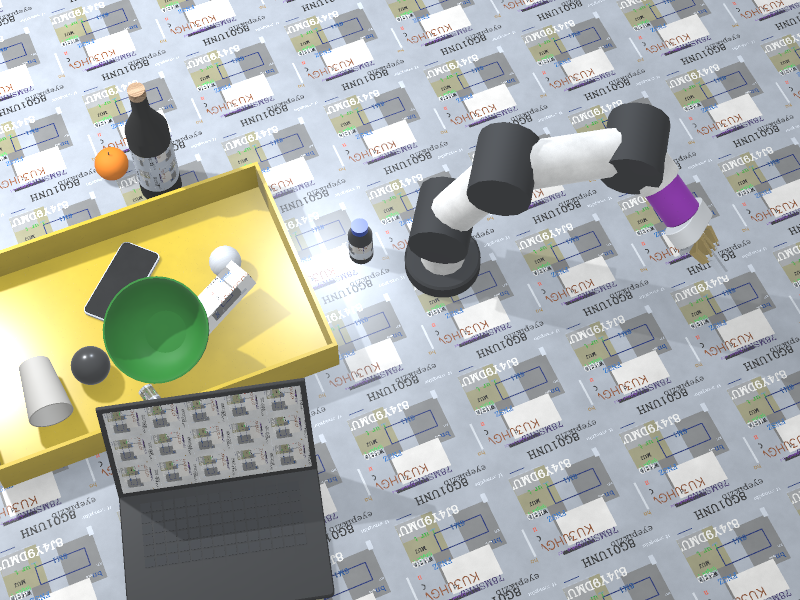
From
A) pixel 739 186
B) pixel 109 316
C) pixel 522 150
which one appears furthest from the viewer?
pixel 739 186

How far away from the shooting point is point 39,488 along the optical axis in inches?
106.15

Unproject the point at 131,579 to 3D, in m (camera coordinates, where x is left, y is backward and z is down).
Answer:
(0.433, -2.607, 0.451)

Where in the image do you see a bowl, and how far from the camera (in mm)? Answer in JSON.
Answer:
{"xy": [155, 330], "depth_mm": 2760}

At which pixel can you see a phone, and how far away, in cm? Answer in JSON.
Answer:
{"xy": [119, 275], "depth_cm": 287.4}

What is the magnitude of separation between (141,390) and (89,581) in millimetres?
335

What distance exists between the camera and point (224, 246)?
2.85 meters

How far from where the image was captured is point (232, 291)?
2778 mm

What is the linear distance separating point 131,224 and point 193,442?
493 millimetres

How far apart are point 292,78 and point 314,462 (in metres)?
0.80

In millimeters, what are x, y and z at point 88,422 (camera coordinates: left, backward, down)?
(530, -2749, 208)

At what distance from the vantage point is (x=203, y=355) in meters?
2.81

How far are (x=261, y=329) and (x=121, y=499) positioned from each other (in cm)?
38.7

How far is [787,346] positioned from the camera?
280.5 cm

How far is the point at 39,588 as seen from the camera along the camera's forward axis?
2614 millimetres

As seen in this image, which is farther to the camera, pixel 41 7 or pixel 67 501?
pixel 41 7

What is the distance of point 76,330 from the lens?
111.52 inches

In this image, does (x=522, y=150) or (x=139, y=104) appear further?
(x=139, y=104)

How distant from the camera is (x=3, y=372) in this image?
279.5cm
